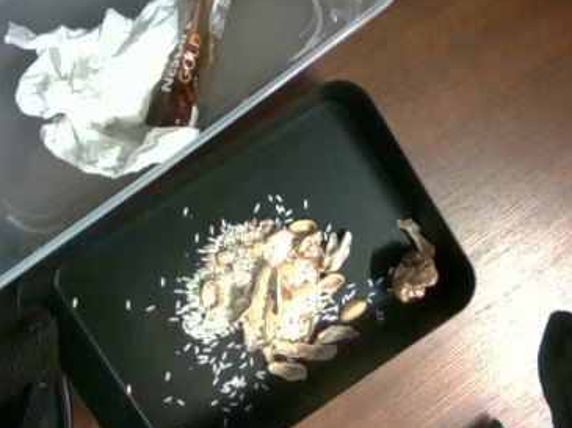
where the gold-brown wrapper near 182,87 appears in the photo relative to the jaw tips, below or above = Above.
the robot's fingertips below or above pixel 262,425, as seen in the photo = Above.
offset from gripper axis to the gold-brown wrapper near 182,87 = 0.075 meters to the left and 0.030 meters down.
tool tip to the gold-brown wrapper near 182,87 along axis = 0.247 meters.
